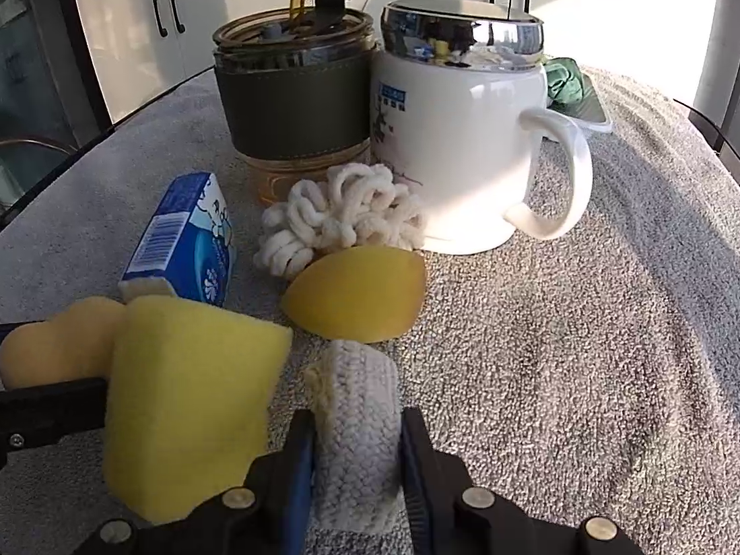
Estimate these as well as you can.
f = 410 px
Is the off-white knitted roll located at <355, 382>'s center x pixel coordinate less than the yellow foam sponge block located at <194, 370>'s?
A) no B) yes
A)
Which appears later when sweeping across the photo from left to right, the off-white knitted roll or the yellow foam sponge block located at <194, 370>?
A) the off-white knitted roll B) the yellow foam sponge block
A)
